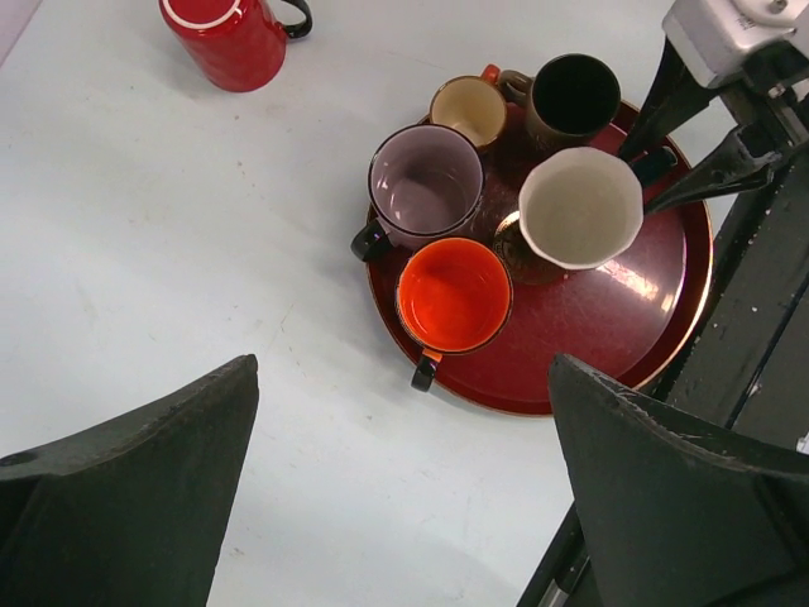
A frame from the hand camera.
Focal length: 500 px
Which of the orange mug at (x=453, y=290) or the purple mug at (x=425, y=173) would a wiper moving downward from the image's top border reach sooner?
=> the purple mug
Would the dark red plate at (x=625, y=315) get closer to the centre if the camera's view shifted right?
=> yes
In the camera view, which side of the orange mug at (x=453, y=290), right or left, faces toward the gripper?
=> left
